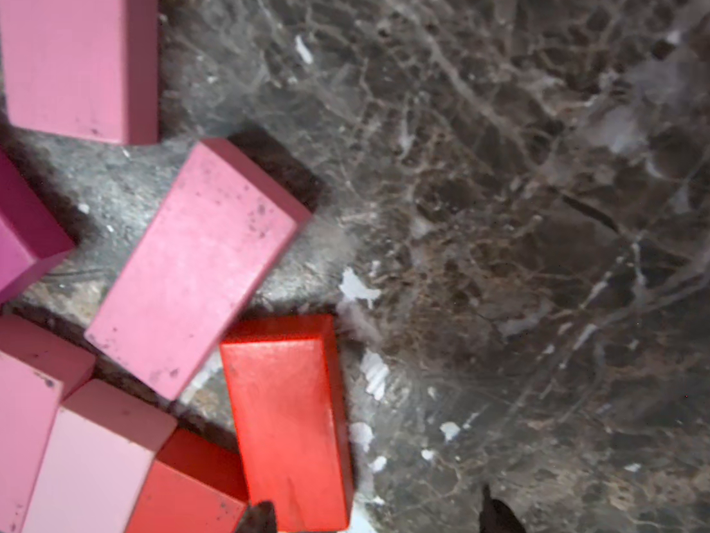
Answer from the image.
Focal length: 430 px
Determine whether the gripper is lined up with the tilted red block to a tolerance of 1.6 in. Yes.
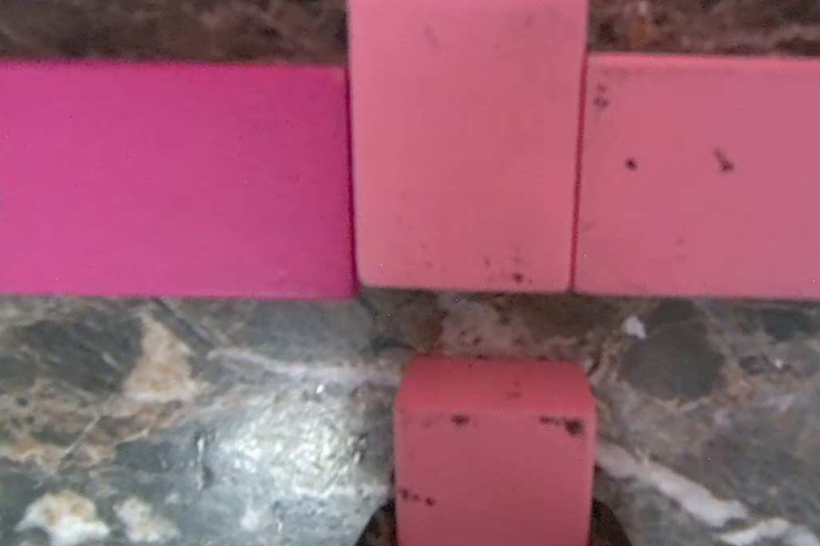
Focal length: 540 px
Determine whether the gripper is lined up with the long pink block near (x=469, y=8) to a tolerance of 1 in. No.
